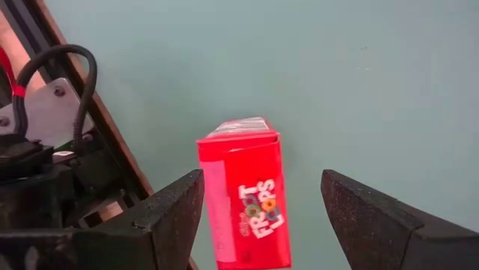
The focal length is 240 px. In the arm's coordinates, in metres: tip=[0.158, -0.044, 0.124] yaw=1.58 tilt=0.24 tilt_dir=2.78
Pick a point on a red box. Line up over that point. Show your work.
Red box: pixel (240, 149)
Going straight down, the gripper lands at: (260, 173)
Error right in the image ≈ -0.010 m
Error up in the image ≈ 0.012 m
Image right, in the arm's axes = (cos(yaw), sin(yaw)) = (cos(1.58), sin(1.58)) = (-0.009, 1.000)
Image up, in the arm's axes = (-sin(yaw), cos(yaw)) = (-1.000, -0.009)
Move = error right × image right + error up × image up = -0.010 × (-0.009, 1.000) + 0.012 × (-1.000, -0.009) = (-0.012, -0.010) m
New position = tip + move = (0.158, -0.044) + (-0.012, -0.010) = (0.146, -0.054) m
Length of the move = √((-0.012)² + (-0.010)²) = 0.016 m
Lined up to begin with (within 0.02 m)? 0.016 < 0.02, so yes
